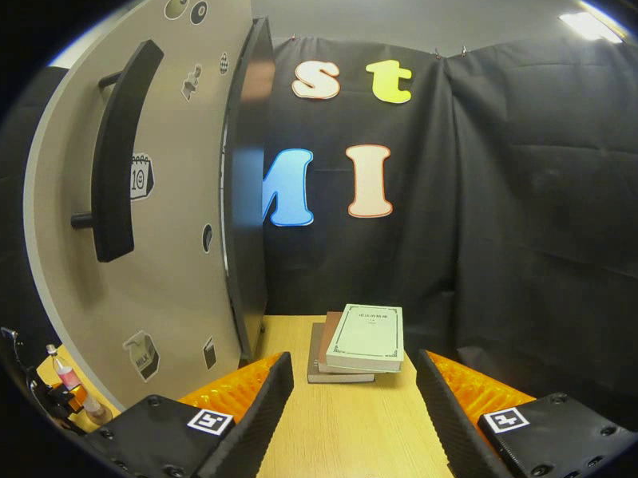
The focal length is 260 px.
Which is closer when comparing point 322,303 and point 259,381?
point 259,381

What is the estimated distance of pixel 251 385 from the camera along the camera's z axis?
0.105 meters

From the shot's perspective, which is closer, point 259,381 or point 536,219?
point 259,381

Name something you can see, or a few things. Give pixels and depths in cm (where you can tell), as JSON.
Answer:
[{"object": "bottle", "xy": [63, 373]}, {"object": "door", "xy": [176, 219], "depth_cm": 26.5}]

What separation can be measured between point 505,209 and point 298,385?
0.786 metres

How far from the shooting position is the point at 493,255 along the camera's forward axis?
63.9 centimetres

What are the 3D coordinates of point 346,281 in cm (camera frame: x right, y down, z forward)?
(9.8, 17.7, 92.2)

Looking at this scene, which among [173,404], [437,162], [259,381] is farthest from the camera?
[437,162]

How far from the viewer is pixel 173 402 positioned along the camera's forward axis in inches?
2.79

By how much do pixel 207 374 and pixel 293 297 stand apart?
626mm

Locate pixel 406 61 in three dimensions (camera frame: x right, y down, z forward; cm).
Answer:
(35.5, -92.8, 84.7)

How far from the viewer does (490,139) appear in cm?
64.0

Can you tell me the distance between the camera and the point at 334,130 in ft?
2.843

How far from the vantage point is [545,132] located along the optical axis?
0.456 meters

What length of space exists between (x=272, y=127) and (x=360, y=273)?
0.696 m

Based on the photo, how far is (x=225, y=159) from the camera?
15.20 inches

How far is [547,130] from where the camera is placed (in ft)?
1.473

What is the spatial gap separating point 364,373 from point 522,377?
0.524m
